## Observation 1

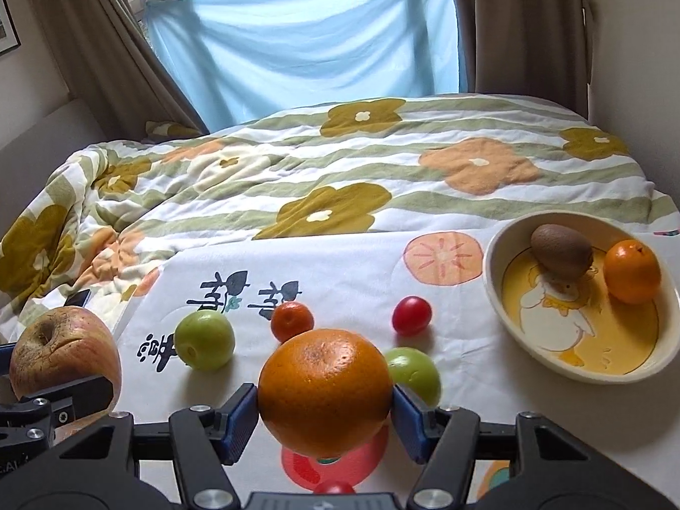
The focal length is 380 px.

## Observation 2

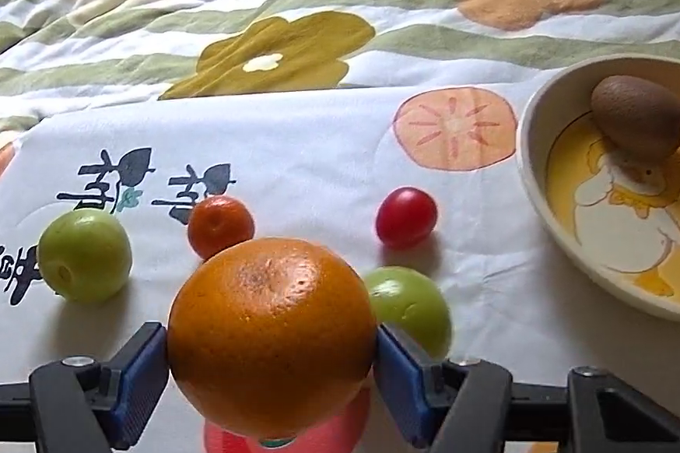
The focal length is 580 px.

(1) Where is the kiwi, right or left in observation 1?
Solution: Right.
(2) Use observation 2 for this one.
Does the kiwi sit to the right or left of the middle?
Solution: Right.
